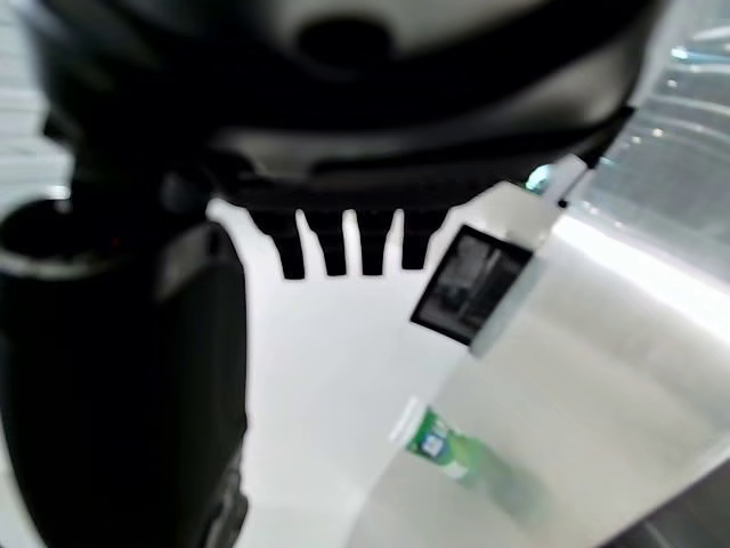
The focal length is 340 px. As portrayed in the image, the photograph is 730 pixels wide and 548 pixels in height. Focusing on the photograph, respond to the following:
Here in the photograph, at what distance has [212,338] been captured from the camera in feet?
0.205

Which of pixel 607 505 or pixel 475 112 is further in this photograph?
pixel 607 505

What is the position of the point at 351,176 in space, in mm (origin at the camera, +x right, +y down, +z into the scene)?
(-2, -20, 63)

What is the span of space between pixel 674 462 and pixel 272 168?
7.01 inches

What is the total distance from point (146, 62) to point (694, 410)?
19.9 cm

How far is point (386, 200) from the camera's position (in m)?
0.074

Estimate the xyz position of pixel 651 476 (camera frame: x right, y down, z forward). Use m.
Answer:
(0.118, 0.078, 0.140)

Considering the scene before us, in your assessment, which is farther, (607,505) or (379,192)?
(607,505)

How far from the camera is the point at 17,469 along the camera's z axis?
0.162 ft

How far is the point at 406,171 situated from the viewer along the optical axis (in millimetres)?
62

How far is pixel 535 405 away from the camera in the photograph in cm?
31.5

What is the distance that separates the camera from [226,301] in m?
0.065

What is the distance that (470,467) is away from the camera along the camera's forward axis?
350 millimetres

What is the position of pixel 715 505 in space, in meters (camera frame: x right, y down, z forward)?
(0.128, 0.080, 0.121)

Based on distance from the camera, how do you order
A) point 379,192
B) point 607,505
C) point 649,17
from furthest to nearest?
1. point 607,505
2. point 379,192
3. point 649,17

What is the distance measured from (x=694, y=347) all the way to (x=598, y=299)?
14.6 cm

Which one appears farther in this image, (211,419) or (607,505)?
(607,505)

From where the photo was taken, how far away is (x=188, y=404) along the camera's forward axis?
0.192ft

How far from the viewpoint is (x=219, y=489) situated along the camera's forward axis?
0.229 feet

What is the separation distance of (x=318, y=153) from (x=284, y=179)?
0.010 meters

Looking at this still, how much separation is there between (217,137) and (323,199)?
2.4cm

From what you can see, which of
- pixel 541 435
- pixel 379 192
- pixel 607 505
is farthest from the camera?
pixel 541 435

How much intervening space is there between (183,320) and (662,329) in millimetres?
226
